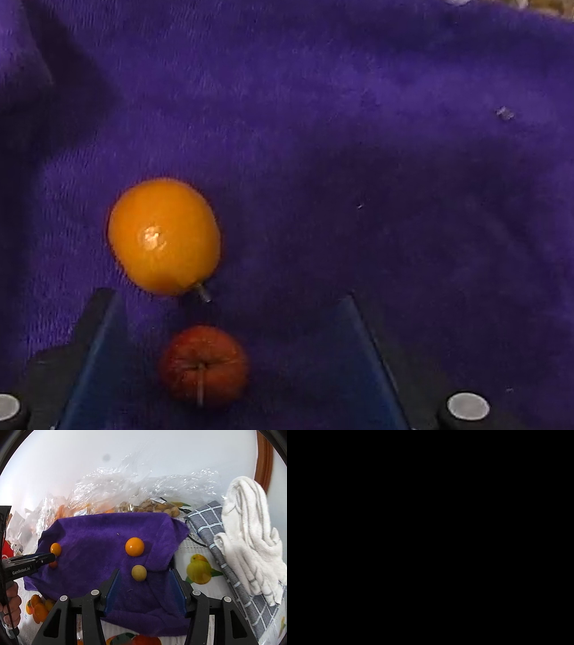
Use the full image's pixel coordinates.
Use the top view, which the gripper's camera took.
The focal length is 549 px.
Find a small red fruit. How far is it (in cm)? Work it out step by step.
Position in the image: (202, 366)
Edges: (166, 348), (245, 387)
Apparent size = √((245 − 166)² + (387 − 348)²) = 88 px
True size ≈ 2.3 cm
Depth = focal length × true size / apparent size = 549 × 2.3 / 88 = 14.3 cm
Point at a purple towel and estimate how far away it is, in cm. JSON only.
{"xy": [420, 115], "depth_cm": 21.8}
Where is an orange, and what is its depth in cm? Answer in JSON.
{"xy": [164, 235], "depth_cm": 14.5}
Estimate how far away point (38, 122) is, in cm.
17.4
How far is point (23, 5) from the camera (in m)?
0.182
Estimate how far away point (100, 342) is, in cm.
9.5
